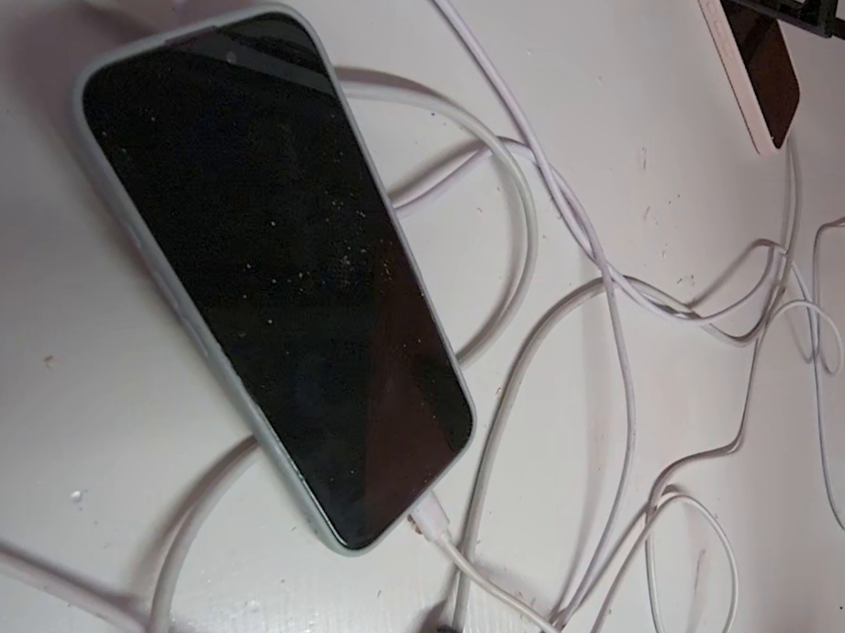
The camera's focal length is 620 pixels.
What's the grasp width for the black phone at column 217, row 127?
75 millimeters or so.

